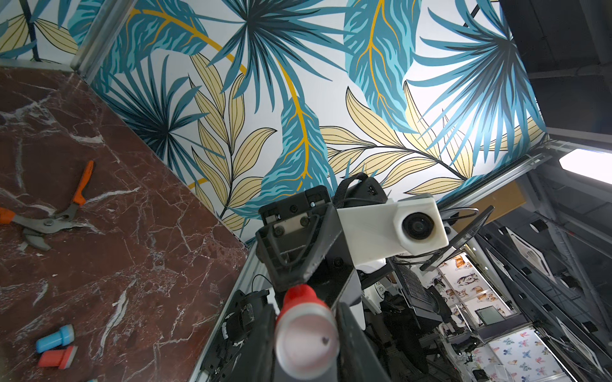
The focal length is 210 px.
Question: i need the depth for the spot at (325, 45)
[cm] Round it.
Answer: Approximately 57 cm.

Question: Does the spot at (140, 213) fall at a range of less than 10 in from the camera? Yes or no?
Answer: No.

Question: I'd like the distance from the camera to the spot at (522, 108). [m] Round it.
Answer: It's roughly 0.58 m from the lens.

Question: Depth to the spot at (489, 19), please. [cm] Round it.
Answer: It's roughly 51 cm from the lens.

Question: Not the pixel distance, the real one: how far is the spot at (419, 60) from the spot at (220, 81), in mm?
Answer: Best guess: 552 mm.

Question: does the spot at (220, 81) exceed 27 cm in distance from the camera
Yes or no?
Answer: Yes.

